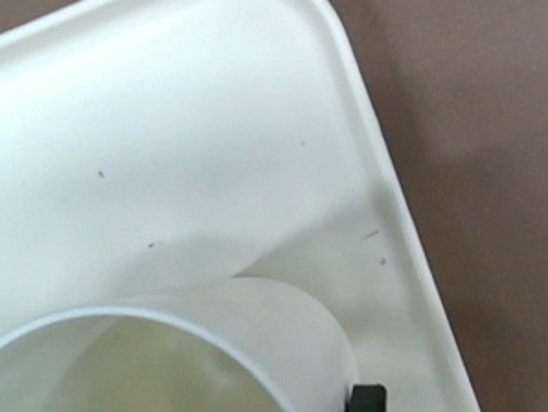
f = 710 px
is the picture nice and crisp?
not really, it's a bit soft and grainy.
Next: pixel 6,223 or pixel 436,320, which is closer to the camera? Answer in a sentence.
Pixel 436,320 is nearer the lens.
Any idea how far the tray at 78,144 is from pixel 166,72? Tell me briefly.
About 35 mm, straight-line.
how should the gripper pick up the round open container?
grip it gently by the rim or side and keep it upright in case there's something in it.
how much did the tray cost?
i can't tell the price of the tray from a photo.
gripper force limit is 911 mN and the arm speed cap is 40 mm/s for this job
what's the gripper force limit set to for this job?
the gripper force limit is 911 mN.
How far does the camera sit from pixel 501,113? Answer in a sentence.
The depth is 183 mm.
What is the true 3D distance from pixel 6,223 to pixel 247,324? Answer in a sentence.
My estimate is 112 mm.
